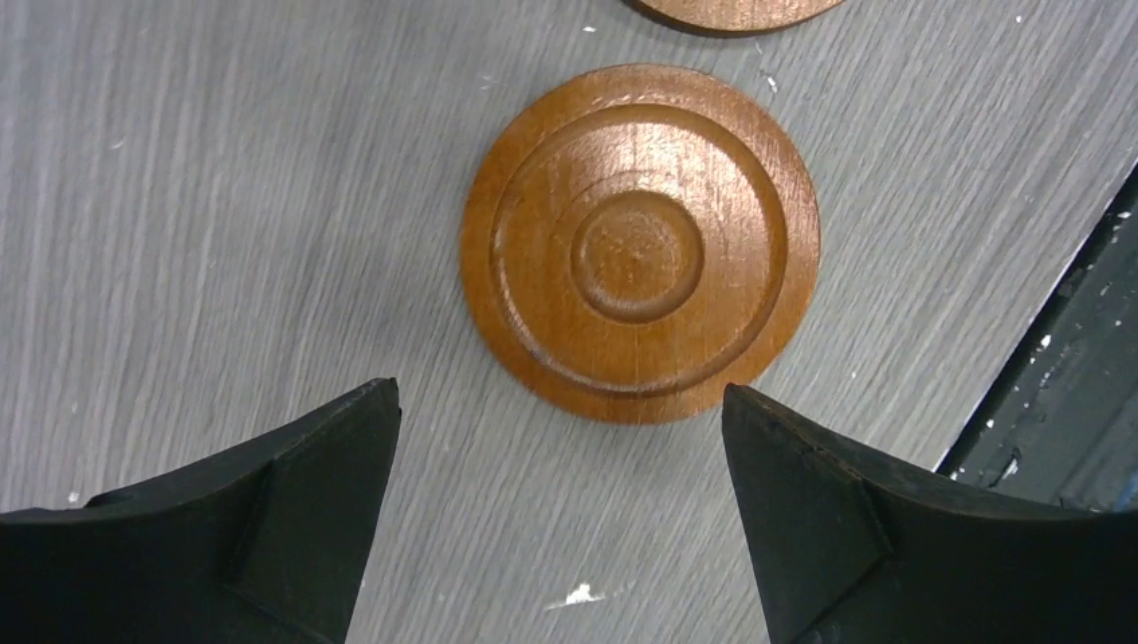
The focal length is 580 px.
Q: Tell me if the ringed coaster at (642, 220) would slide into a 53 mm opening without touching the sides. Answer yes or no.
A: No
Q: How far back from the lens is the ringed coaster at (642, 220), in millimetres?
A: 178
